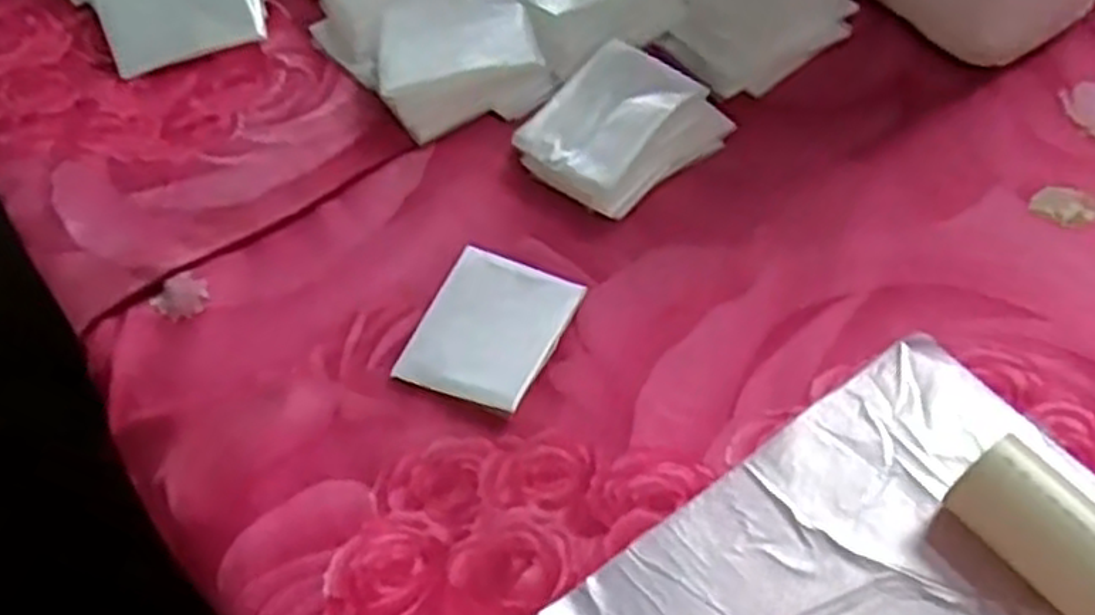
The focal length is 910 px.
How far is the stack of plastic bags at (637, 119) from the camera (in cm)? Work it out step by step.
Endpoints: (563, 193), (687, 74)
Physical size ≈ 9.0 cm
Size in the image = sqrt((687 - 563)^2 + (193 - 74)^2) = 172 px
Distance from the camera = focal length * physical size / size in the image = 910 * 9.0 / 172 = 47.6 cm
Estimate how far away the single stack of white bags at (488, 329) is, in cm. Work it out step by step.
Endpoints: (529, 266), (452, 396)
Physical size ≈ 7.3 cm
Size in the image = sqrt((529 - 452)^2 + (396 - 266)^2) = 151 px
Distance from the camera = focal length * physical size / size in the image = 910 * 7.3 / 151 = 44.0 cm
